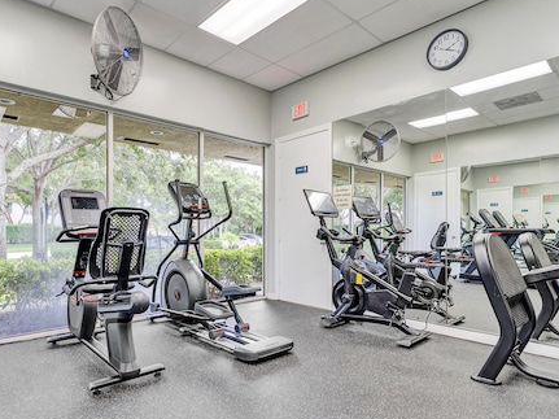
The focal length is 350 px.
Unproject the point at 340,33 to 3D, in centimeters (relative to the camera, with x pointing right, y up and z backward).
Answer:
(70, 207, -437)

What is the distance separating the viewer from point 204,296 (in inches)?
142

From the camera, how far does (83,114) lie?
3980mm

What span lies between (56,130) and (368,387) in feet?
13.2

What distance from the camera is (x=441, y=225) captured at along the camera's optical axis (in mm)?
4326

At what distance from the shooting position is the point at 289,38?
14.6 feet

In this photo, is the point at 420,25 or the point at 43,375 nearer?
the point at 43,375

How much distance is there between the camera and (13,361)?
275 centimetres

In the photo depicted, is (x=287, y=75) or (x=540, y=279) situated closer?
(x=540, y=279)

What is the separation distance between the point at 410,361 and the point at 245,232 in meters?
3.33

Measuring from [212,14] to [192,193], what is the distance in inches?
77.0

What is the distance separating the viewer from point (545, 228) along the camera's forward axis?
371 centimetres

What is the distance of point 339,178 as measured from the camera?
5140 millimetres

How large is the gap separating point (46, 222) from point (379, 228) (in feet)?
12.9

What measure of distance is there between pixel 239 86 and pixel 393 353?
14.4ft

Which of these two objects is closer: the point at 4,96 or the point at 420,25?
the point at 4,96

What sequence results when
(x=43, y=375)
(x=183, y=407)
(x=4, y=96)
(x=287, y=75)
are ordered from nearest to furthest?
(x=183, y=407)
(x=43, y=375)
(x=4, y=96)
(x=287, y=75)

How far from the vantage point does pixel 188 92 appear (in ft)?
16.0

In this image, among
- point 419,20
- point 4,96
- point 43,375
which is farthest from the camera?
point 419,20

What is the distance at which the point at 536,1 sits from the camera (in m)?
3.54

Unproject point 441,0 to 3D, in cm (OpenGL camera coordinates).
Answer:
(162, 209, -382)

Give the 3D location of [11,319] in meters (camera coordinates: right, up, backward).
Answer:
(-2.77, -1.14, -3.34)

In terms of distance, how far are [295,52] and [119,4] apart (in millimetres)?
2148
